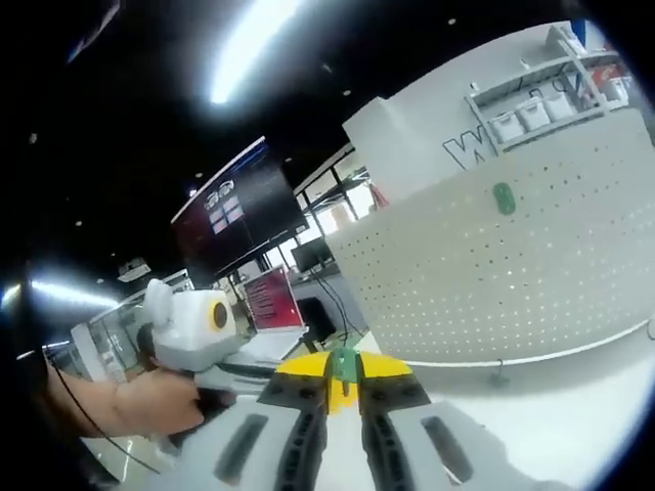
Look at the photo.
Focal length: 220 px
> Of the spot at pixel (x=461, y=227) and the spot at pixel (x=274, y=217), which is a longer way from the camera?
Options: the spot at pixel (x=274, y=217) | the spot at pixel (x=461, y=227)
the spot at pixel (x=274, y=217)
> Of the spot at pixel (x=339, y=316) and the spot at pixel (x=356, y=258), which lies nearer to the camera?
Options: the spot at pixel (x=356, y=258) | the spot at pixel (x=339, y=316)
the spot at pixel (x=356, y=258)
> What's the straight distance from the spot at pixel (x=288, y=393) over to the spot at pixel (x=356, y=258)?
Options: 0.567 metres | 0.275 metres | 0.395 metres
0.395 metres
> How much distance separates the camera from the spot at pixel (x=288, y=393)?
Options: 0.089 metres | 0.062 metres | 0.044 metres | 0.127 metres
0.062 metres
